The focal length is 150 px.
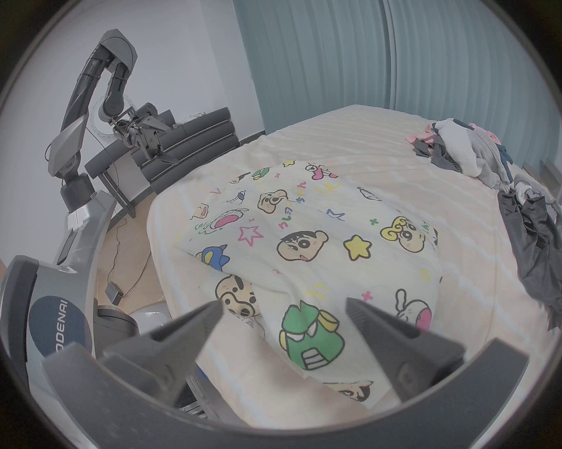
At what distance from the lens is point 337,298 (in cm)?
9.8

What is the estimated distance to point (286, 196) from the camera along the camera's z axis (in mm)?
193

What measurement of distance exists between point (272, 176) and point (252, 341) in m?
0.206

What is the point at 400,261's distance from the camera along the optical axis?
0.324 feet

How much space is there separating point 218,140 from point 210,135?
121 millimetres

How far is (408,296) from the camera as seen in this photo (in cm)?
8.2

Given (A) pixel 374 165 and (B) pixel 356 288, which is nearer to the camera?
(B) pixel 356 288

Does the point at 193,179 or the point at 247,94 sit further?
the point at 247,94

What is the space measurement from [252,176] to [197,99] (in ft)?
6.307

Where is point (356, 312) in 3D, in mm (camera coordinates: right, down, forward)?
(47, 55, 80)

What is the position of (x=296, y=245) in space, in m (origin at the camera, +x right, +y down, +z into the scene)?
(0.015, 0.019, 0.139)

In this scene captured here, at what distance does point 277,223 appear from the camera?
16.4 centimetres

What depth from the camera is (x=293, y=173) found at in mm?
196

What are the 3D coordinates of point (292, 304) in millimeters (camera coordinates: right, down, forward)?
(9, 56, 98)

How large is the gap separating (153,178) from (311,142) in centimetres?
166.3

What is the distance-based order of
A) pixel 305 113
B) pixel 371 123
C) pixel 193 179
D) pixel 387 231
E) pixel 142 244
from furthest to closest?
pixel 305 113 → pixel 142 244 → pixel 371 123 → pixel 193 179 → pixel 387 231

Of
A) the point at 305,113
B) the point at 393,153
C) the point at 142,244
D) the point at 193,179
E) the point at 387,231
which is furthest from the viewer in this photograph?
the point at 305,113

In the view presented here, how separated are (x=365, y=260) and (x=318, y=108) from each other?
1.846 meters

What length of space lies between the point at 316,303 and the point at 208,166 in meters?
0.484

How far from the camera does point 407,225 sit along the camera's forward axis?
120 millimetres

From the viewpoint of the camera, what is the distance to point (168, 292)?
16.1cm

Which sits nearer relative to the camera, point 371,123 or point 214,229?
point 214,229

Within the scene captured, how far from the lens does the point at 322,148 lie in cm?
37.6
